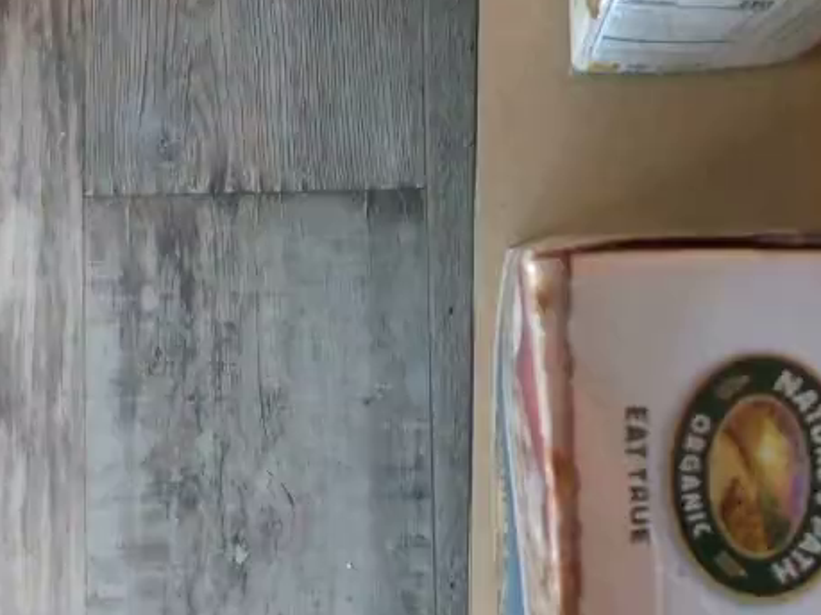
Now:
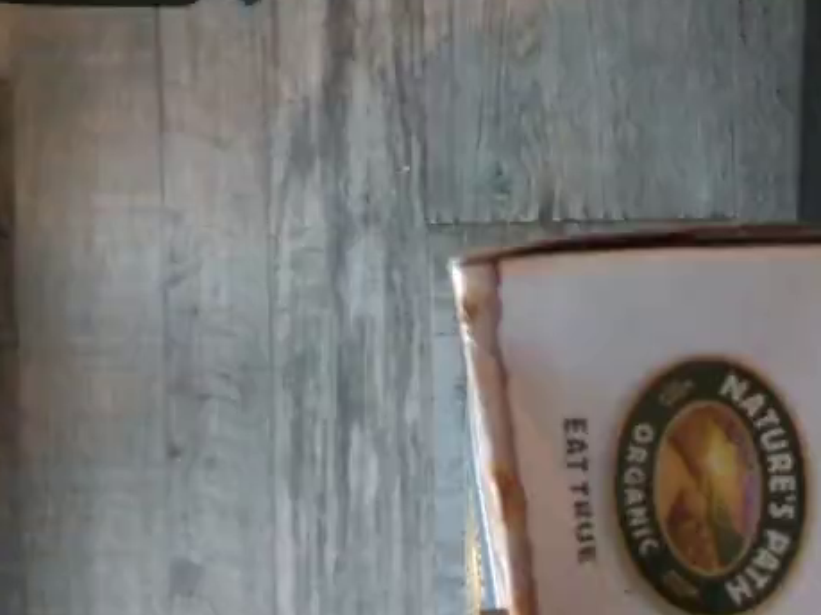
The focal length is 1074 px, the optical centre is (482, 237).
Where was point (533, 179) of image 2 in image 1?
[204, 146]
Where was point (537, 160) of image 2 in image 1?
[208, 124]
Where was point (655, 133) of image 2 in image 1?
[339, 94]
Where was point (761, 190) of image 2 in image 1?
[452, 156]
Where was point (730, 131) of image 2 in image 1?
[421, 92]
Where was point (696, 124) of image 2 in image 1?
[384, 84]
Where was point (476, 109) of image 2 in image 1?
[141, 68]
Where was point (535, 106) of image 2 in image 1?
[207, 64]
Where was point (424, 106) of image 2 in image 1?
[84, 64]
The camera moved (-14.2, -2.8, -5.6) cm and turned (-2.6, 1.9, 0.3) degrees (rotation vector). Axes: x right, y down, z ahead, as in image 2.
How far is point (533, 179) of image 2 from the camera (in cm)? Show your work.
Same point in image 1: (204, 146)
Lens distortion: small
With the camera's turn undone = (204, 146) rotated by (2.6, -1.9, -0.3) degrees = (164, 97)
Disparity in x = 164 − 533 = -369 px
Pixels from centre = 164 − 482 = -318 px
Depth = (focal length × move right − pixels from centre × move ahead) / disparity = (1074 × (-14.2) − (-318) × (-5.6)) / (-369) = (-15250.8 − 1780.8) / (-369) = -17031.6 / (-369) = 46.2 cm
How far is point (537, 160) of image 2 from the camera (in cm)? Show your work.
Same point in image 1: (208, 124)
Lens distortion: small
With the camera's turn undone = (208, 124) rotated by (2.6, -1.9, -0.3) degrees = (167, 75)
Disparity in x = 167 − 537 = -370 px
Pixels from centre = 167 − 482 = -315 px
Depth = (focal length × move right − pixels from centre × move ahead) / disparity = (1074 × (-14.2) − (-315) × (-5.6)) / (-370) = (-15250.8 − 1764) / (-370) = -17014.8 / (-370) = 46.0 cm
